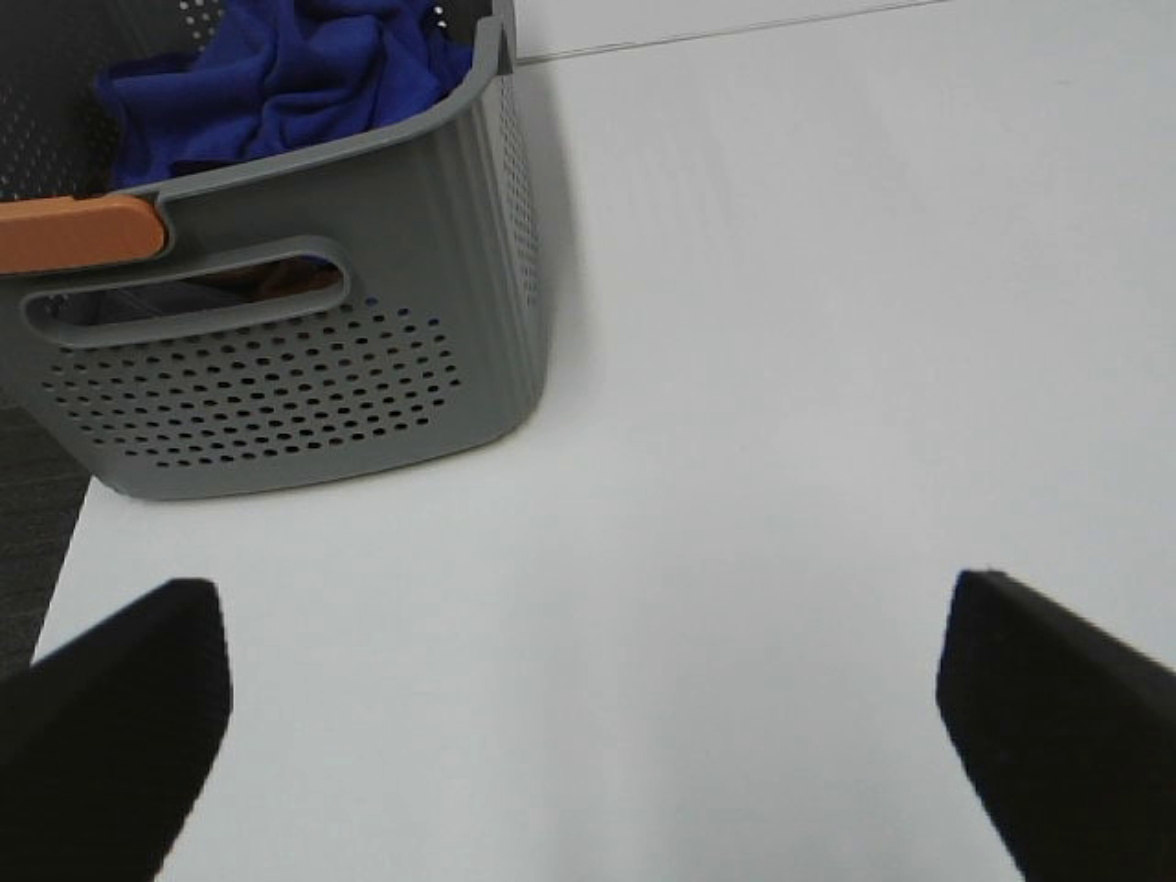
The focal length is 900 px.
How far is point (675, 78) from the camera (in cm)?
65.8
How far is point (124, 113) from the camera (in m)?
0.510
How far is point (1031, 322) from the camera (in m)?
0.471
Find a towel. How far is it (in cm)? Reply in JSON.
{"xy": [278, 83], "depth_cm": 51.6}
